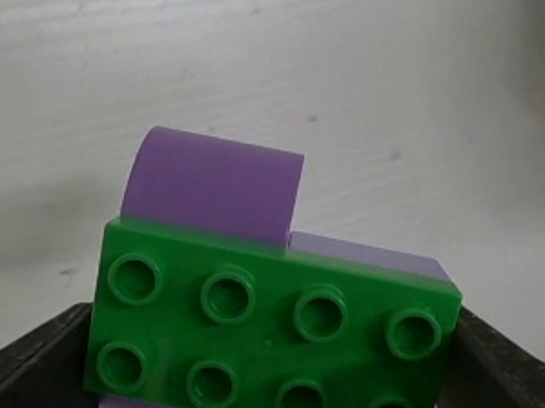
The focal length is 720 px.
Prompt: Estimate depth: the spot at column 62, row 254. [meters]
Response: roughly 0.203 m

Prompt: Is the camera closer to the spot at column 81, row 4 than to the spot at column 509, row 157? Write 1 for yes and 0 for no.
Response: 1

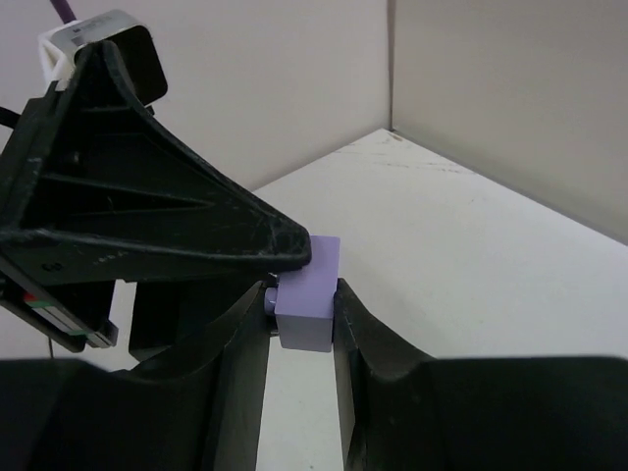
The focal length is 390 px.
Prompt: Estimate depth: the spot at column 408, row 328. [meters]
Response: roughly 0.464 m

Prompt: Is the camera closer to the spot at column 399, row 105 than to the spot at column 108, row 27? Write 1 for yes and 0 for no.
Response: 0

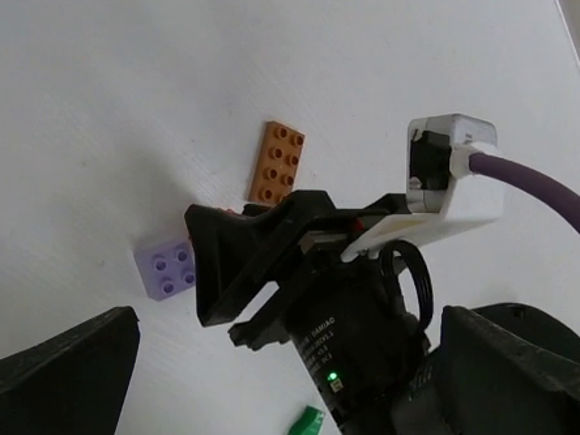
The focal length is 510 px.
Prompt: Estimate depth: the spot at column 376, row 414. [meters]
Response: roughly 0.206 m

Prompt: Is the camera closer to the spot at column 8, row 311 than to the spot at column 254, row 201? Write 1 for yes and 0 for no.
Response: 1

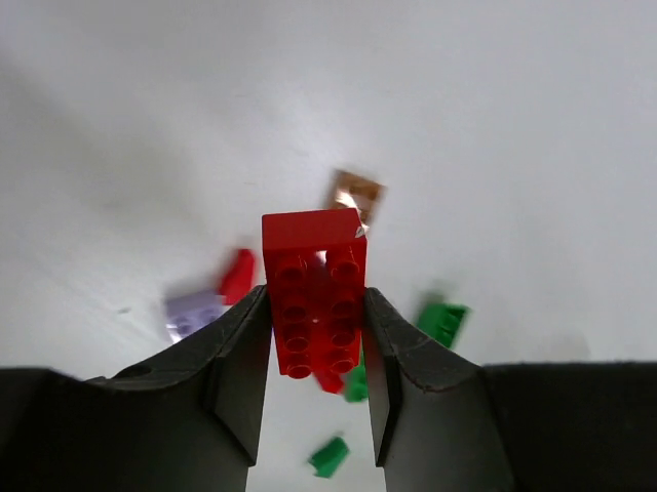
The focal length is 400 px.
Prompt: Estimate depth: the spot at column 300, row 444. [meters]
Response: roughly 0.339 m

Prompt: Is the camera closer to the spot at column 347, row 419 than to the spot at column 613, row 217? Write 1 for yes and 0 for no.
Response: 1

